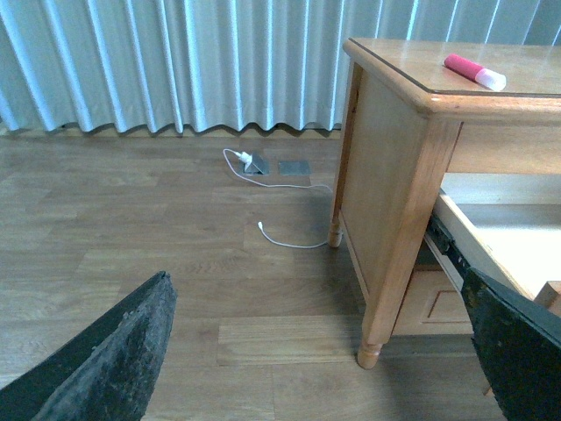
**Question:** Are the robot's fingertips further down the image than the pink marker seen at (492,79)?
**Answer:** Yes

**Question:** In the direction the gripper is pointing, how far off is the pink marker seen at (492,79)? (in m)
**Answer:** 0.306 m

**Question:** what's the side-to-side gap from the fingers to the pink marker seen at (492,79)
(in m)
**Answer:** Right 0.213 m

